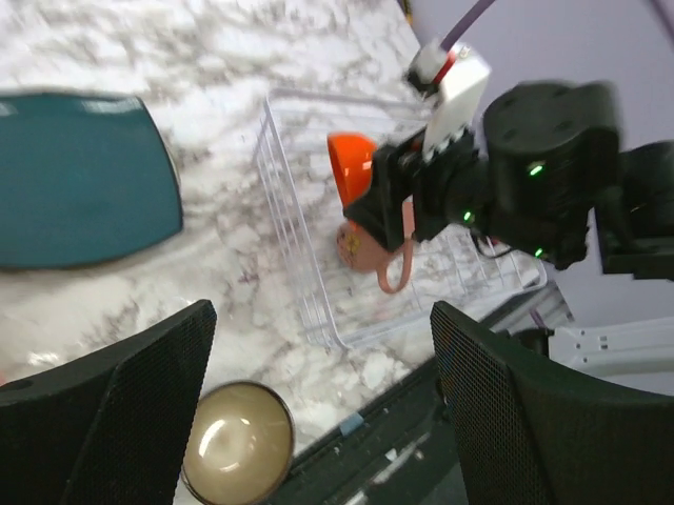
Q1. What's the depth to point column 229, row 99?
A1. Roughly 57.2 centimetres.

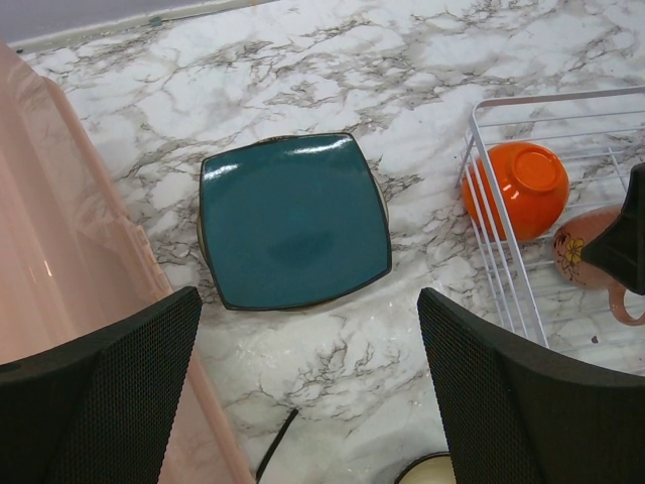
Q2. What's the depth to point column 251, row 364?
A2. Roughly 39.6 centimetres.

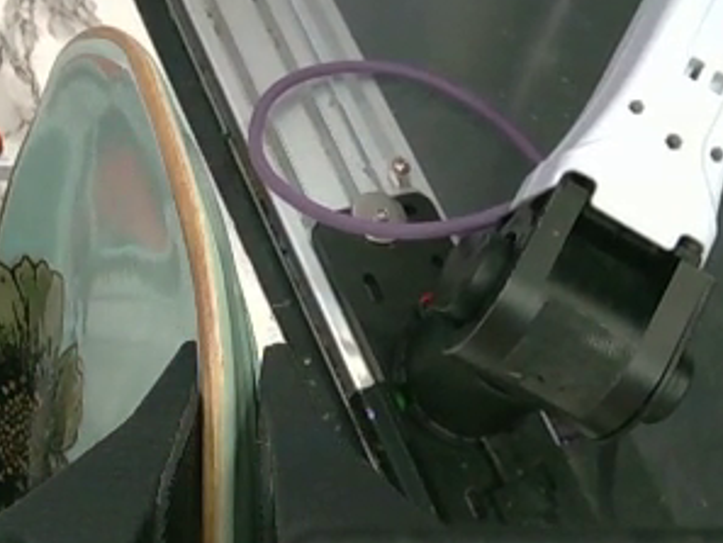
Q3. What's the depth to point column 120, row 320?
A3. Roughly 19.7 centimetres.

